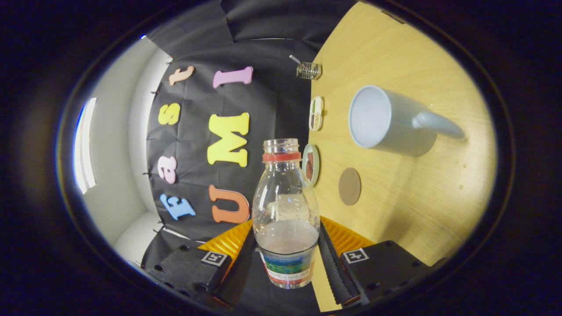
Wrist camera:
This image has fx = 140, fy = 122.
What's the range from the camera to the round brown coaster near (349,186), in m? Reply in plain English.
In camera coordinates, the round brown coaster near (349,186) has a depth of 0.346 m.
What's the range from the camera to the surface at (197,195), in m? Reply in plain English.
In camera coordinates, the surface at (197,195) has a depth of 0.877 m.
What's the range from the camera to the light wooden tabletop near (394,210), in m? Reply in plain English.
In camera coordinates, the light wooden tabletop near (394,210) has a depth of 0.182 m.
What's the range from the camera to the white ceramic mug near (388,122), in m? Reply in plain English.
In camera coordinates, the white ceramic mug near (388,122) has a depth of 0.098 m.
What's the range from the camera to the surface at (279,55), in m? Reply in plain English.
In camera coordinates, the surface at (279,55) has a depth of 0.698 m.
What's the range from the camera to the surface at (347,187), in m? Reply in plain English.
In camera coordinates, the surface at (347,187) has a depth of 0.361 m.
